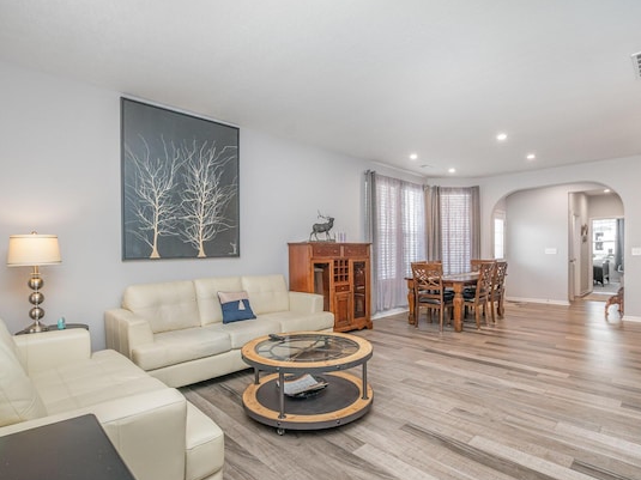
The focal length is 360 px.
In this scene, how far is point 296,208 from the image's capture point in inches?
204

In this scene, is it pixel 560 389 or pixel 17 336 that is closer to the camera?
pixel 17 336

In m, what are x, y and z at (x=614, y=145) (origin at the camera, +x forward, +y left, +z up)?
(5.28, -4.32, 1.39)

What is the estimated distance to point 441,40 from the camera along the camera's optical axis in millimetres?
2611

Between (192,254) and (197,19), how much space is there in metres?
2.39

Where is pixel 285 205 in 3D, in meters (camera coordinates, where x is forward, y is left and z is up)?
(5.04, 0.48, 0.48)

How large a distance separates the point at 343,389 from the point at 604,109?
401cm

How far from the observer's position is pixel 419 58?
9.39 ft

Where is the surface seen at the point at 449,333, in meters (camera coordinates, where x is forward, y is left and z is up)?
(5.13, -1.84, -1.33)

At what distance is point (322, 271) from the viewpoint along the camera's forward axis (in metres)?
5.01

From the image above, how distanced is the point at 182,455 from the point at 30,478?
2.61ft

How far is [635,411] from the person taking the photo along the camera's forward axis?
2.66 m

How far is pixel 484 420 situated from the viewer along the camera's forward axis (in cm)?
254

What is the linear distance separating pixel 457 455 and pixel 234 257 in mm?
3155

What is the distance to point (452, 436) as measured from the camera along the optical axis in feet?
7.68

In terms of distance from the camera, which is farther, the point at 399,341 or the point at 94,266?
the point at 399,341

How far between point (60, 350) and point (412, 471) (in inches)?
97.0

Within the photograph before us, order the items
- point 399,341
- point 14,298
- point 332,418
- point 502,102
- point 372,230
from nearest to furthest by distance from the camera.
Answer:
point 332,418 → point 14,298 → point 502,102 → point 399,341 → point 372,230

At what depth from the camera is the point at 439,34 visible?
254 centimetres

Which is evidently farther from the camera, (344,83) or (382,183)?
(382,183)

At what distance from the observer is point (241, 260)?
4531 millimetres

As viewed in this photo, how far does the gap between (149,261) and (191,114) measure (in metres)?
1.67

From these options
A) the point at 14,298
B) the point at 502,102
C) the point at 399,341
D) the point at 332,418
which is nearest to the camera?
the point at 332,418
